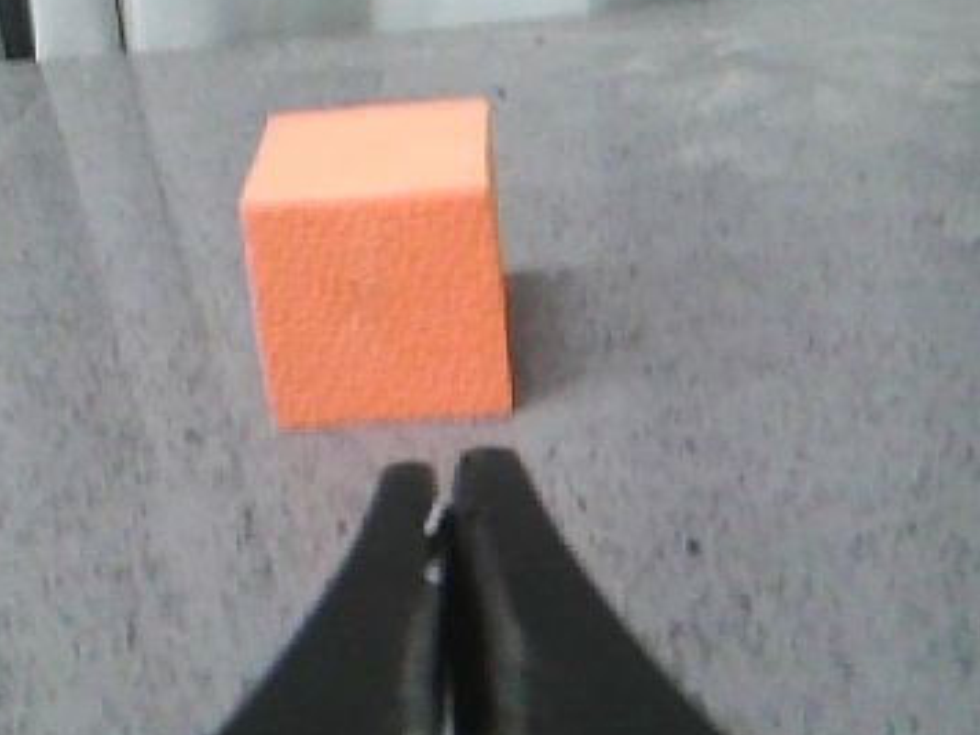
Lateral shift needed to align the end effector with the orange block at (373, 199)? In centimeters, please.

left: 2.1 cm

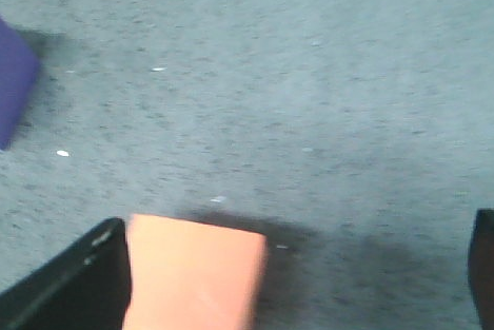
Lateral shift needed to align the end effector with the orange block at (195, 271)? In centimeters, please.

left: 4.8 cm

